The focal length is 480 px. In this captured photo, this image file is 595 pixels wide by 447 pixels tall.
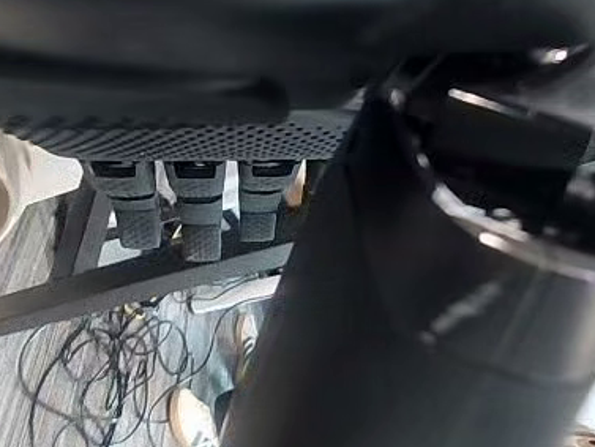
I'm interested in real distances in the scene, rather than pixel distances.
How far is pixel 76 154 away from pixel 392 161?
6.9 cm

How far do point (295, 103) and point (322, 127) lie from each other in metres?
0.02

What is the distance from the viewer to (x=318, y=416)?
0.06 metres

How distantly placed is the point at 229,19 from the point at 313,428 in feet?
0.16

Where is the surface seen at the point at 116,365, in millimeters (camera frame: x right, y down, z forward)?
(-354, 276, 908)

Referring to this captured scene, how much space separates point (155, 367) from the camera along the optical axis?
1.02m

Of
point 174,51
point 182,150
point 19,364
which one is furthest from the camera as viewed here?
point 19,364

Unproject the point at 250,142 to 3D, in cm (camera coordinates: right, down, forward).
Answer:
(-0.9, -1.5, 9.0)

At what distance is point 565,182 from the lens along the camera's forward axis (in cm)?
6.2

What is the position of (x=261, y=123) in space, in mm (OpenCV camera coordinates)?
(-5, -14, 66)

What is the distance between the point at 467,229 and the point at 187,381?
116.4 cm

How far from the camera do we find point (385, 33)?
2.02 inches

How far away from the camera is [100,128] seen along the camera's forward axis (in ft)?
0.24

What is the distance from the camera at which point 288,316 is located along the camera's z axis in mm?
67

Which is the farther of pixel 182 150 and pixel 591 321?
pixel 182 150

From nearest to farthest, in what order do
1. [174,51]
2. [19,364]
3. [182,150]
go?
1. [174,51]
2. [182,150]
3. [19,364]

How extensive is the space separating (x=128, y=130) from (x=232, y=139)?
0.02 metres

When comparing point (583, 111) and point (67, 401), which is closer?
point (583, 111)

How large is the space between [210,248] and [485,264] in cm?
14.0

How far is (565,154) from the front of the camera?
0.06 meters

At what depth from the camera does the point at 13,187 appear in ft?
1.28

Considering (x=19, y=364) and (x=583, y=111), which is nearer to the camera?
(x=583, y=111)

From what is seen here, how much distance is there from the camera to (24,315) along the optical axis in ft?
1.11
